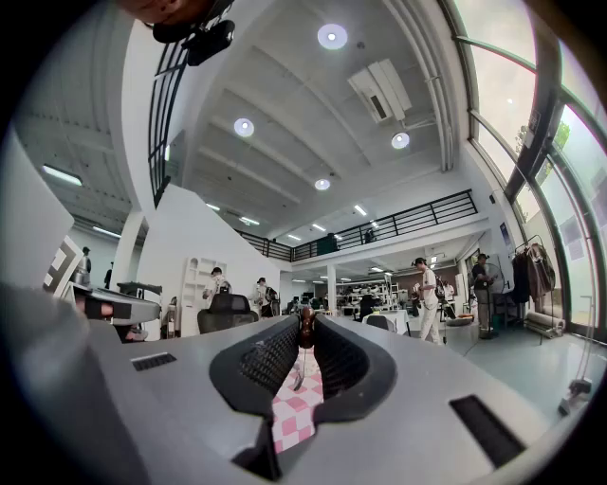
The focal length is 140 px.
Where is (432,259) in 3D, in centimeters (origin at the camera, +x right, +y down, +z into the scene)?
(502.9, 58.7, 460.7)

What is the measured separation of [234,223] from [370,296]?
24.483 ft

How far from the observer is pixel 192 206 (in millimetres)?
3221

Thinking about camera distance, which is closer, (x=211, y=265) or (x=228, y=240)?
(x=211, y=265)

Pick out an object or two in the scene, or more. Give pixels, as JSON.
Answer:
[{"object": "spoon", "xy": [306, 332]}]

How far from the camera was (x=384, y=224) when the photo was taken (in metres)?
4.859

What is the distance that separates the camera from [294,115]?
370.7cm

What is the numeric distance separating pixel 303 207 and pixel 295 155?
107.61 inches

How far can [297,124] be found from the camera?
13.134 feet

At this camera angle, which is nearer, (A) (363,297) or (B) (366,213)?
(A) (363,297)

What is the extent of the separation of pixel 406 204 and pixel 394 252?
1.966 m

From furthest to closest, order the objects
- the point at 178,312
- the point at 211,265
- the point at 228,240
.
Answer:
1. the point at 228,240
2. the point at 211,265
3. the point at 178,312

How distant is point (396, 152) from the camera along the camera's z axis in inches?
171.93

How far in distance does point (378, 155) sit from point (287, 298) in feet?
24.772

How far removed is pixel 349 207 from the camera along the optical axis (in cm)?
624.4

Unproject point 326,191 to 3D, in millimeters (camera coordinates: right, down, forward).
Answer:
(978, -2526, 6626)

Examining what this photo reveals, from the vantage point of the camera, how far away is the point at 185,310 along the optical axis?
8.061 feet

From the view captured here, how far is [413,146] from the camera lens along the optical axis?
3.764 meters
